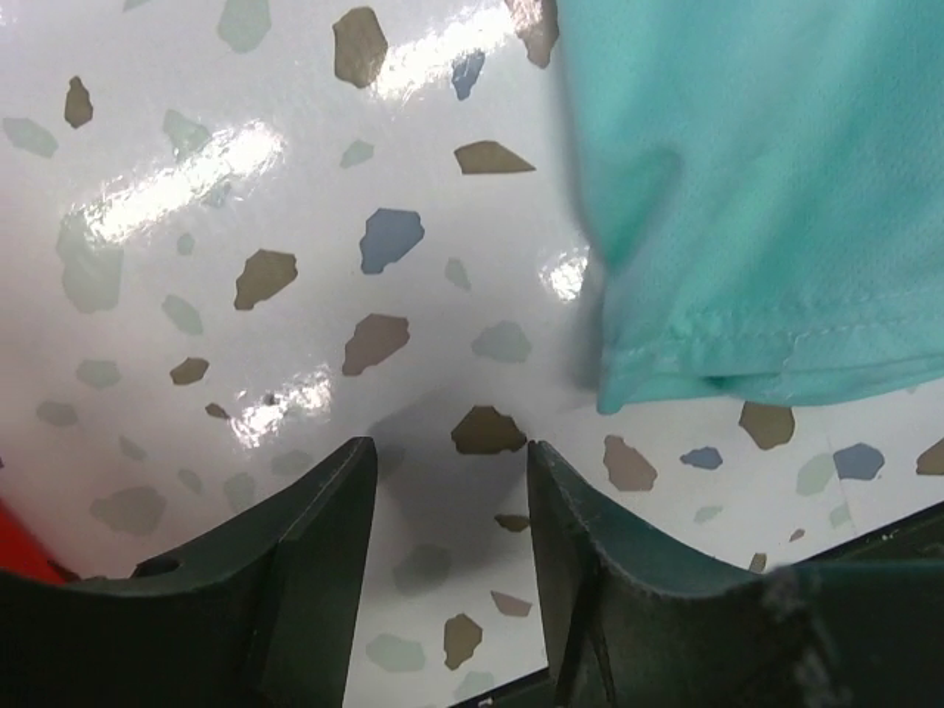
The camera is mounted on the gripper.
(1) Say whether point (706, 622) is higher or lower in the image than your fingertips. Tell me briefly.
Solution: In the image, point (706, 622) appears lower than the fingertips.
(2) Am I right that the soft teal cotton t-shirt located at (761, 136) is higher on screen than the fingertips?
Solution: Yes.
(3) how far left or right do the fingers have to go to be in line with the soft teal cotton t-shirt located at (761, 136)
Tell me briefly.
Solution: Maybe 2.8 inches to the right.
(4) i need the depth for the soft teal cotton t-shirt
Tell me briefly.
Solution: 5.0 inches, roughly.
